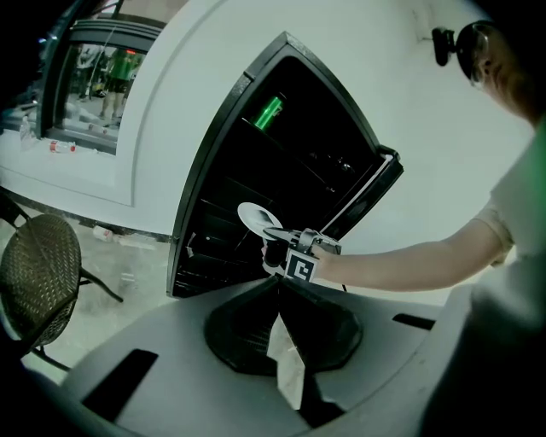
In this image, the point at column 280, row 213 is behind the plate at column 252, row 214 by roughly 17.7 centimetres.
